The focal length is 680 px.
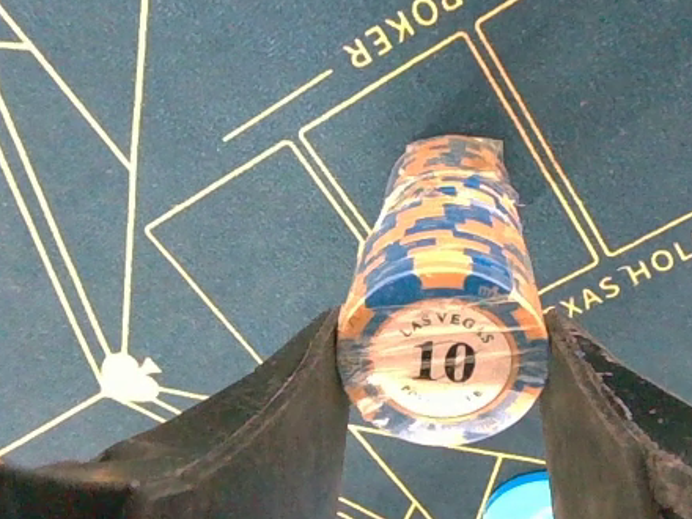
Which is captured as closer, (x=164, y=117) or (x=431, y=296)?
(x=431, y=296)

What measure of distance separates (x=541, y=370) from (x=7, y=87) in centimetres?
18.4

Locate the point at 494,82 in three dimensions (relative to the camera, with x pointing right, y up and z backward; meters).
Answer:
(0.044, 0.053, -0.198)

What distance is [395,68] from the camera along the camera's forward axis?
7.89 inches

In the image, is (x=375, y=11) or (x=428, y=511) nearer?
(x=375, y=11)

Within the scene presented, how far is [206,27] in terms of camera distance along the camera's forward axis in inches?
8.03

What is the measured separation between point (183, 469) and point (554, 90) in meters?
0.17

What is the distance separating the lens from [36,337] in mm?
263

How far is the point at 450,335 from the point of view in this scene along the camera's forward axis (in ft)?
0.41

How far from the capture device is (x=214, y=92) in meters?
0.21

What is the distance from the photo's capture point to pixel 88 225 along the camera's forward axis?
23.9 cm

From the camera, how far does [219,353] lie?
10.05 inches

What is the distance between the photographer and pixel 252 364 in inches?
10.08

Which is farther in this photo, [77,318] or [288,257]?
[77,318]

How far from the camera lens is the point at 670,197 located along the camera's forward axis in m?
0.20

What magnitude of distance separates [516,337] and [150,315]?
16.2 cm

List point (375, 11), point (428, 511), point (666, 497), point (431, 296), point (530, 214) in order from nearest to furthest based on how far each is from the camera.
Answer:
point (666, 497), point (431, 296), point (375, 11), point (530, 214), point (428, 511)

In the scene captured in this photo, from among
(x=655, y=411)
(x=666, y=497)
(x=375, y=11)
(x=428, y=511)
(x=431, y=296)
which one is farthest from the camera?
(x=428, y=511)

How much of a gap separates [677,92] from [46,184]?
20.1cm

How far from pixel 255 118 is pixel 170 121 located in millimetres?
26

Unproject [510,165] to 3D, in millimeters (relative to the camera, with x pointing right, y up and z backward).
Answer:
(52, 29, -208)

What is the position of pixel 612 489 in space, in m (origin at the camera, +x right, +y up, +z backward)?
(0.033, -0.028, -0.081)
